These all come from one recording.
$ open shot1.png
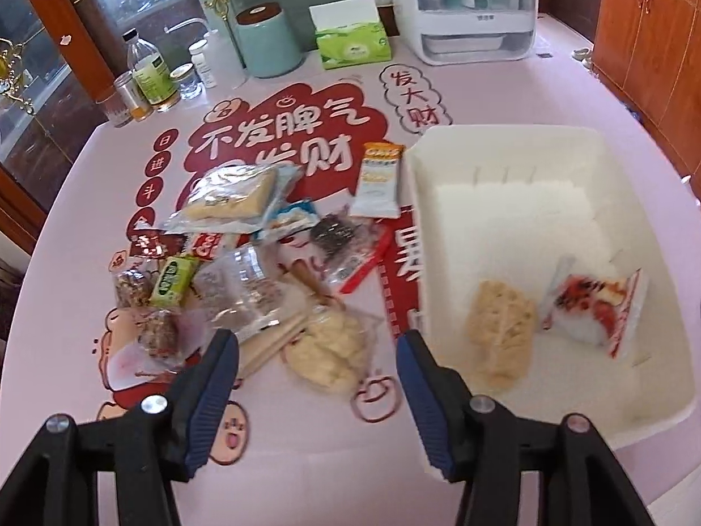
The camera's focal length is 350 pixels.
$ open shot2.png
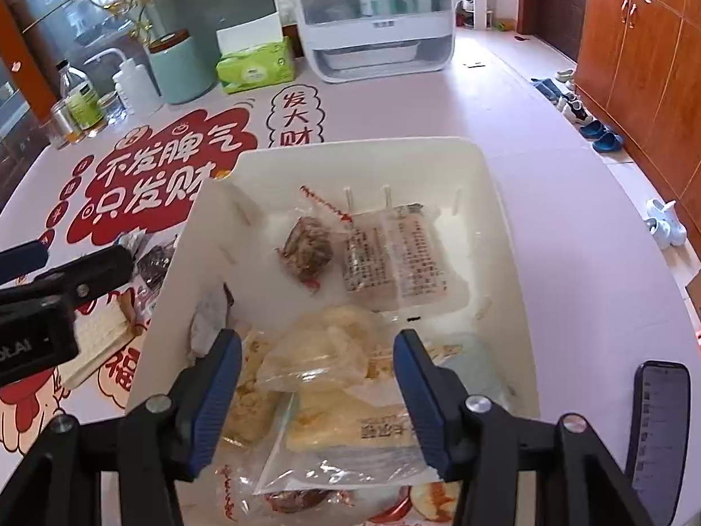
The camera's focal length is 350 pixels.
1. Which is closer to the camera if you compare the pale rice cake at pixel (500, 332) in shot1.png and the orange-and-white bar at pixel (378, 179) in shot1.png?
The pale rice cake.
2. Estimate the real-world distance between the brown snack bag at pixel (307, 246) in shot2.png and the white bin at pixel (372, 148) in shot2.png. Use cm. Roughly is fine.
About 10 cm.
